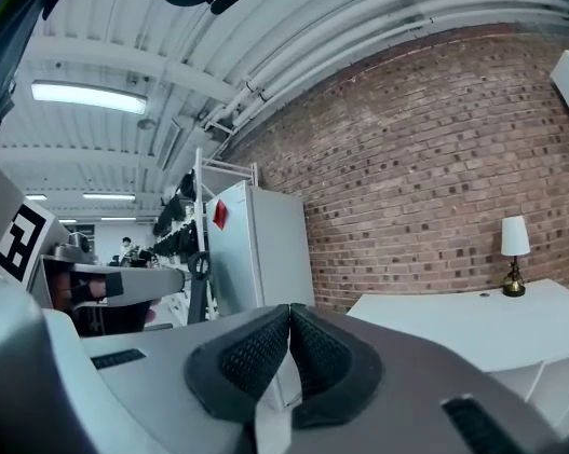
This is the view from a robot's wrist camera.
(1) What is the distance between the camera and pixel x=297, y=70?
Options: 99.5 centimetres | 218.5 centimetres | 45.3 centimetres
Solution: 99.5 centimetres
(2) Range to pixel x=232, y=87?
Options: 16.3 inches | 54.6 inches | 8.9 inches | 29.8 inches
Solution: 54.6 inches
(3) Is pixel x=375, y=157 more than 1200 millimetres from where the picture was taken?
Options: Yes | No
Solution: No
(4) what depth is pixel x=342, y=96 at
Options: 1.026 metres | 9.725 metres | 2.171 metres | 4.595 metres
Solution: 1.026 metres
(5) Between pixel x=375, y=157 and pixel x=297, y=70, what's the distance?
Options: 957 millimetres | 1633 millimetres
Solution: 957 millimetres
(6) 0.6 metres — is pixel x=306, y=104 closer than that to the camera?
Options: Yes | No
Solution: No
